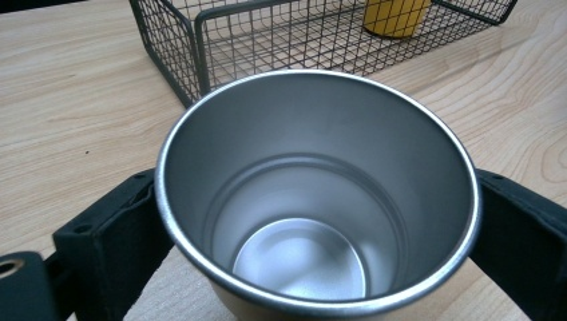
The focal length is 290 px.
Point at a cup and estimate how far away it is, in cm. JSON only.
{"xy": [392, 16], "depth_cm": 26.7}
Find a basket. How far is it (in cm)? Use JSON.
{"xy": [215, 42], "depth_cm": 28.6}
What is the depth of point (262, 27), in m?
0.32
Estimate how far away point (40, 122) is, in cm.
20.3
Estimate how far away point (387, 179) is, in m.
0.09
